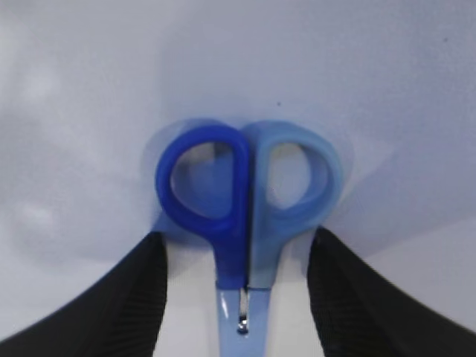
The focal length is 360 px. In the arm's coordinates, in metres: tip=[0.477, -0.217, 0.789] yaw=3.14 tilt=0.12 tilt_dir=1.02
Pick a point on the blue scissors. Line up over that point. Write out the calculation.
Blue scissors: pixel (246, 223)
Spot straight below the gripper: (236, 240)
Offset right in the image ≈ 0.003 m
Offset up in the image ≈ 0.012 m
Image right, in the arm's axes = (cos(yaw), sin(yaw)) = (cos(3.14), sin(3.14)) = (-1.000, 0.002)
Image up, in the arm's axes = (-sin(yaw), cos(yaw)) = (-0.002, -1.000)
Move = offset right × image right + offset up × image up = 0.003 × (-1.000, 0.002) + 0.012 × (-0.002, -1.000) = (-0.003, -0.012) m
Target = tip + move = (0.477, -0.217) + (-0.003, -0.012) = (0.474, -0.229) m
Length of the move = √((-0.003)² + (-0.012)²) = 0.012 m
Lined up already (within 0.02 m)? 0.012 < 0.02, so yes
